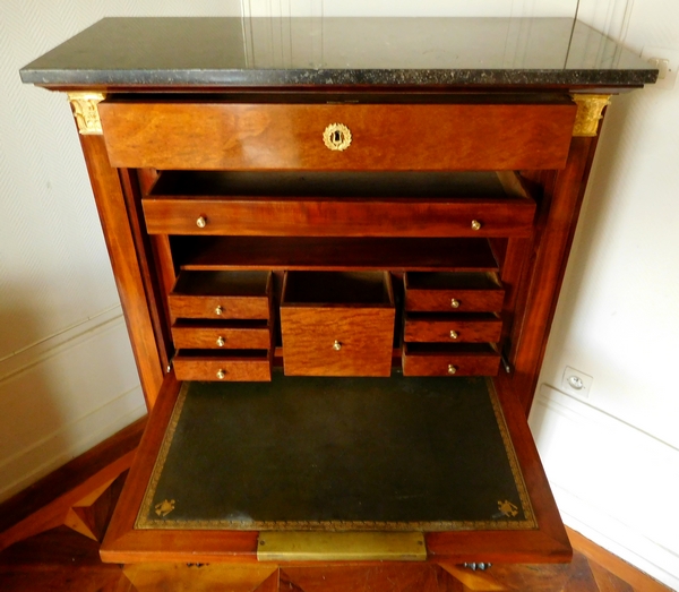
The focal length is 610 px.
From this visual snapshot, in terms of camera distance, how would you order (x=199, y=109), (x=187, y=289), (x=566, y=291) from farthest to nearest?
1. (x=566, y=291)
2. (x=187, y=289)
3. (x=199, y=109)

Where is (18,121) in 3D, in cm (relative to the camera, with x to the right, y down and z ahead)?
(-62, -34, 118)

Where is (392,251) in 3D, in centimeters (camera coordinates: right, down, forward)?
(9, -7, 100)

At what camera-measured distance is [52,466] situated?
1477 millimetres

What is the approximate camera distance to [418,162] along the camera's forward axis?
2.65 ft

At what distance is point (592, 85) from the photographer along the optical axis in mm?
772

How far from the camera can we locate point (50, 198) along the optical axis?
4.17 ft

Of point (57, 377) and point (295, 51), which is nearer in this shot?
point (295, 51)

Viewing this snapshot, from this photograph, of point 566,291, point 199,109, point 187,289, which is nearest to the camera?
point 199,109

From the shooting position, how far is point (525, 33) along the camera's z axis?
3.16ft

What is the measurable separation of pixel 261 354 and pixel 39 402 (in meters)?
0.68

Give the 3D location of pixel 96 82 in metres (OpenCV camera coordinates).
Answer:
(-0.30, -0.26, 0.75)

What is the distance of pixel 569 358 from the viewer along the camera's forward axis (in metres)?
1.29

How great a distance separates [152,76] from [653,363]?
1.01 m

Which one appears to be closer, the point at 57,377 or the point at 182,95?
the point at 182,95

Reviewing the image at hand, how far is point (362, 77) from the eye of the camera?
2.45 feet

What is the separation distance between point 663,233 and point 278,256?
2.19 ft

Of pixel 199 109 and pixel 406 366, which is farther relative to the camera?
pixel 406 366

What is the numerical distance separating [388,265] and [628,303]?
51 cm

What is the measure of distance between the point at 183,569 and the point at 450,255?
87cm

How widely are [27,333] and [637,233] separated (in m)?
1.25

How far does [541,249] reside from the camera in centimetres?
95

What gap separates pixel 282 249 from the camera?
3.29 ft
